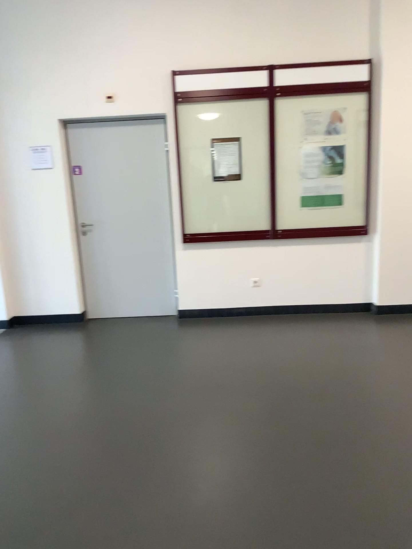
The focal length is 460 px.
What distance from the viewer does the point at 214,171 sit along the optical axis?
4410 mm

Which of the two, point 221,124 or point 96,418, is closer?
point 96,418

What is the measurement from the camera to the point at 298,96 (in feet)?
13.9

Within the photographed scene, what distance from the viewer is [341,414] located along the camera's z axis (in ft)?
8.86

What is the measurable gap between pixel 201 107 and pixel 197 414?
285cm

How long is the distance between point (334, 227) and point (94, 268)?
2487 mm

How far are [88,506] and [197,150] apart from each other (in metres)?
3.26

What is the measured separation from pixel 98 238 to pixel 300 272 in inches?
82.6

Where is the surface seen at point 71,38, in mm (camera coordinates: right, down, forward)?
(-1260, -2170, 4227)

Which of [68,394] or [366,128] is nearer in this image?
[68,394]

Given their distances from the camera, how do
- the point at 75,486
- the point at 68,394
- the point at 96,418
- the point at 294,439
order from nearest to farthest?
the point at 75,486, the point at 294,439, the point at 96,418, the point at 68,394

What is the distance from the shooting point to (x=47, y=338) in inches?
169

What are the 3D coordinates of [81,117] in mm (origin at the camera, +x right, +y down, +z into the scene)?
(-1199, -1483, 4367)

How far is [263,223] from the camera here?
4.52 m

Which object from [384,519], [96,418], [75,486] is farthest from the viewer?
[96,418]

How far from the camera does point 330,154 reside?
4.34m

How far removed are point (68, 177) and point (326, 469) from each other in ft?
11.9

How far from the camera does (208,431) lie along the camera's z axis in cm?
259

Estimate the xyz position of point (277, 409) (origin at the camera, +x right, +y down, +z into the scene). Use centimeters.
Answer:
(43, 84, 279)

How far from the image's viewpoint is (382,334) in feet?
13.1

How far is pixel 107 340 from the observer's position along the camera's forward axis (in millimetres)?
4168

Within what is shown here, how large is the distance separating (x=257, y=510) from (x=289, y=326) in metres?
2.50
